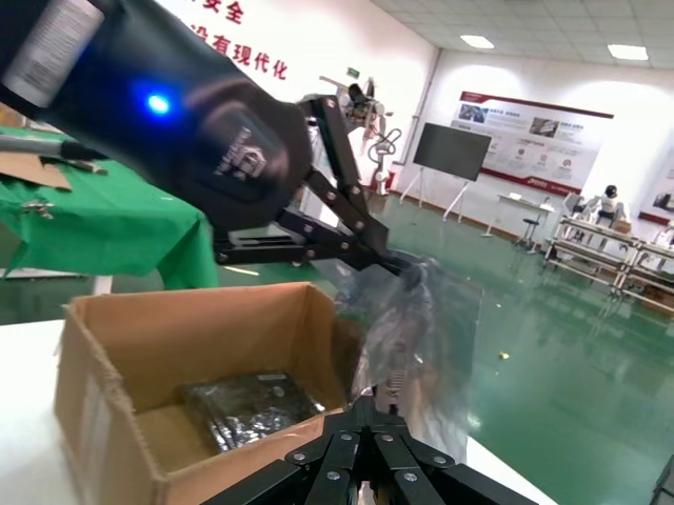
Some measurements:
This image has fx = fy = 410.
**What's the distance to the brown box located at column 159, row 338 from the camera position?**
In this image, the depth of the brown box located at column 159, row 338 is roughly 47.4 cm.

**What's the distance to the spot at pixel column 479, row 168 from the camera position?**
In this image, the depth of the spot at pixel column 479, row 168 is roughly 701.8 cm.

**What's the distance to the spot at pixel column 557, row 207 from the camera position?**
In this image, the depth of the spot at pixel column 557, row 207 is roughly 668.7 cm.

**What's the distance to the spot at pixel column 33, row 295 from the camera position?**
In this image, the depth of the spot at pixel column 33, row 295 is roughly 204.7 cm.

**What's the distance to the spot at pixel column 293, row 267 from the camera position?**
In this image, the depth of the spot at pixel column 293, row 267 is roughly 328.9 cm.

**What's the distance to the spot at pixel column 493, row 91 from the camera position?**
In this image, the depth of the spot at pixel column 493, row 91 is roughly 735.5 cm.

